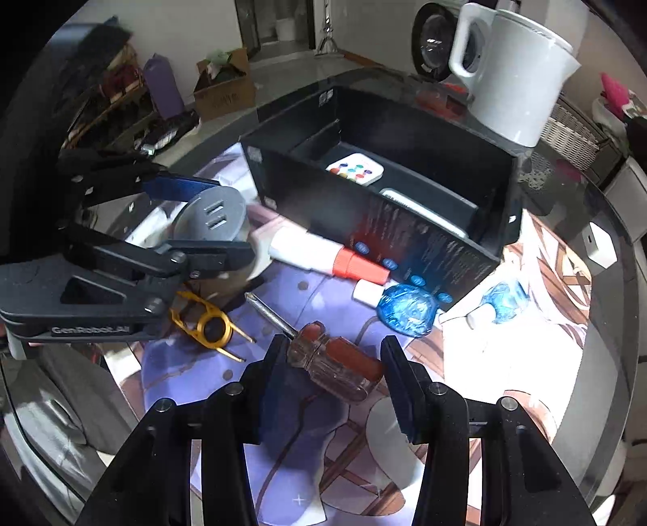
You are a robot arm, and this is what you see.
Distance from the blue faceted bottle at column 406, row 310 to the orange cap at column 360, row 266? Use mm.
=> 41 mm
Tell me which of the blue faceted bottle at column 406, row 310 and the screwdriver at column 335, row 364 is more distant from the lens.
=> the blue faceted bottle
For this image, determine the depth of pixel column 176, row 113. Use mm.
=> 984 mm
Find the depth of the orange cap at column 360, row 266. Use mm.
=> 160 mm
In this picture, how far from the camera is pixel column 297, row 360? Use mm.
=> 111 mm
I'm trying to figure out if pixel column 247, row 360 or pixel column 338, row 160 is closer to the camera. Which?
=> pixel column 247, row 360
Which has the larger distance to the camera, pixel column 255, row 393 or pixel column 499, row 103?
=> pixel column 499, row 103
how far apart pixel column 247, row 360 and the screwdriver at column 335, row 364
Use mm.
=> 75 mm
